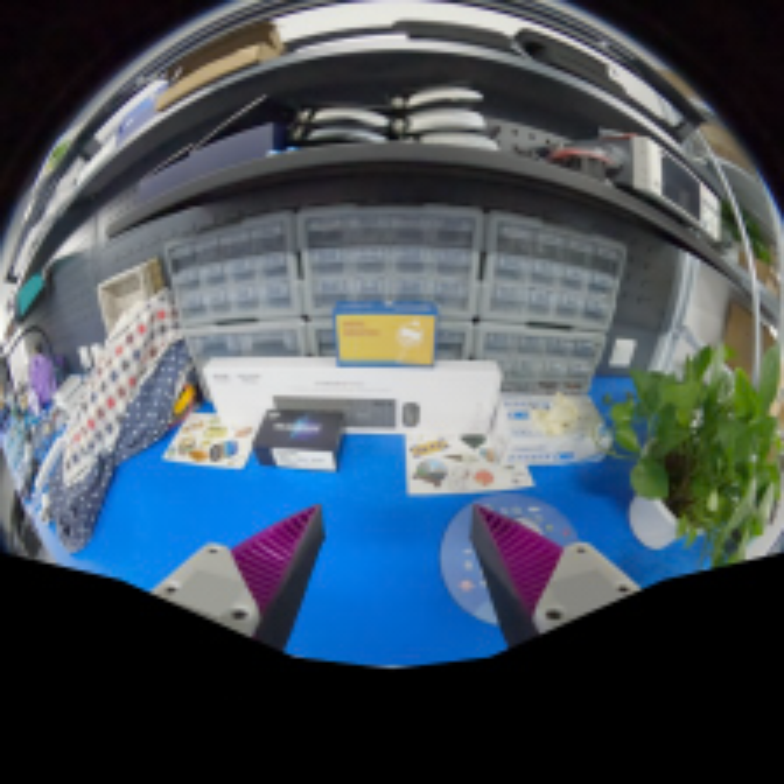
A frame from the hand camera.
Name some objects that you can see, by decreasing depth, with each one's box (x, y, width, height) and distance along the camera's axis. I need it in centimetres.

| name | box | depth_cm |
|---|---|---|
| clear plastic drawer cabinet | [476, 322, 130, 74] | 53.0 |
| sticker sheet | [164, 413, 92, 56] | 52.9 |
| white keyboard box | [203, 357, 297, 77] | 49.8 |
| sticker sheet | [406, 434, 126, 60] | 49.2 |
| black small box | [252, 410, 94, 62] | 47.0 |
| clear plastic drawer cabinet | [164, 214, 137, 112] | 45.0 |
| yellow and blue box | [332, 301, 106, 67] | 44.1 |
| clear plastic drawer cabinet | [298, 206, 185, 112] | 43.3 |
| clear plastic drawer cabinet | [480, 214, 146, 118] | 43.0 |

